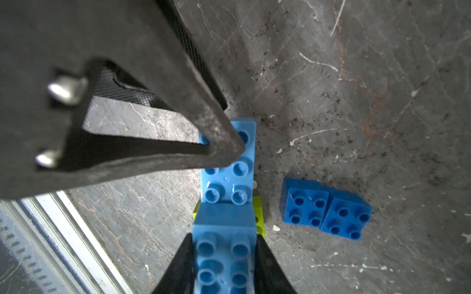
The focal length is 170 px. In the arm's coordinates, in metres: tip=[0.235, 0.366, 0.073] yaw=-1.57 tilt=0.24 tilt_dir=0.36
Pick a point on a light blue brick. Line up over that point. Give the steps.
Light blue brick: at (223, 254)
Spot straight below the gripper: (228, 241)
Offset right in the picture ≈ -0.001 m
Offset up in the picture ≈ 0.004 m
Picture right, in the arm's axes = (cos(yaw), sin(yaw)) = (cos(-1.57), sin(-1.57)) = (0.001, -1.000)
Picture up, in the arm's axes = (-sin(yaw), cos(yaw)) = (1.000, 0.001)
Move = offset right × picture right + offset up × picture up = -0.001 × (0.001, -1.000) + 0.004 × (1.000, 0.001) = (0.004, 0.001) m
Target = tip + move = (0.235, 0.366) + (0.004, 0.001) = (0.239, 0.367) m
Distance to move = √(0.004² + 0.001²) = 0.004 m
Lined up before moving (within 0.02 m)? 0.004 < 0.02, so yes
